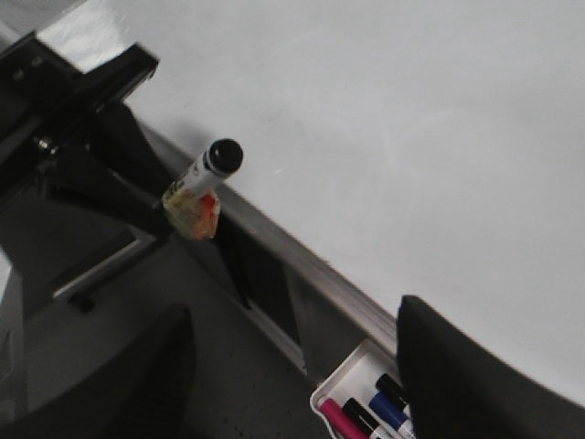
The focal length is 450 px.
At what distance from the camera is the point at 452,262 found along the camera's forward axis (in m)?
0.244

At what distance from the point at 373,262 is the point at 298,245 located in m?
0.056

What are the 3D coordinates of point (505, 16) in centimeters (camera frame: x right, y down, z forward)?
(11.1, -10.3, 24.0)

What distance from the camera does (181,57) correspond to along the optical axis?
15.30 inches

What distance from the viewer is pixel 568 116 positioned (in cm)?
22.0

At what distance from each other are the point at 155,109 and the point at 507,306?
12.67 inches

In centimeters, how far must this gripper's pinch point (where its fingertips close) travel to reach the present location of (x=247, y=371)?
108.2

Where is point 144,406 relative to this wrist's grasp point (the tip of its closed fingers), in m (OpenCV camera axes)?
(-0.027, 0.002, -0.039)

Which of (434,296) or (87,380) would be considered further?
(434,296)

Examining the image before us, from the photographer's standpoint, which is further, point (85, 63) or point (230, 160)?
point (85, 63)

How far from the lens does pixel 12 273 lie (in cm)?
47.1

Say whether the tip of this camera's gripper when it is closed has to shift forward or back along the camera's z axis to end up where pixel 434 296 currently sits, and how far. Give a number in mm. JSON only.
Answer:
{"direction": "forward", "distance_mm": 131}

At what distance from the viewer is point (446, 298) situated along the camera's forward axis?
24.4cm

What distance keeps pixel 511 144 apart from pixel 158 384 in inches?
8.37

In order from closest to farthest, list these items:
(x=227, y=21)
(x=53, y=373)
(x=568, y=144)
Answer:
(x=568, y=144)
(x=227, y=21)
(x=53, y=373)

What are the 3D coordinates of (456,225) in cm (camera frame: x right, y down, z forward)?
(8.7, 0.9, 24.5)

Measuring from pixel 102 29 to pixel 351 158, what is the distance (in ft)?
1.078

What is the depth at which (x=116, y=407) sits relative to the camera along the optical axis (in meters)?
0.069

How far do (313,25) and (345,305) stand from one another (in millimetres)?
190

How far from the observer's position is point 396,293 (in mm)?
260

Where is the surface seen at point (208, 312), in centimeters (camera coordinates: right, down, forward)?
(-24.2, 28.3, 124.0)

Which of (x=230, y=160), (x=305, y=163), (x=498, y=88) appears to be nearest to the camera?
(x=230, y=160)

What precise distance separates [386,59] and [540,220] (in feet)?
0.425

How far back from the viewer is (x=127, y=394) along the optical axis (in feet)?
0.239

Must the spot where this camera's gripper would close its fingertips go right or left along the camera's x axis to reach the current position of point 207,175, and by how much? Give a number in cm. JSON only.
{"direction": "left", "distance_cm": 4.1}

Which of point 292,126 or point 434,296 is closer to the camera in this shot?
point 434,296

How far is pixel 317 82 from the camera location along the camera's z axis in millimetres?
305
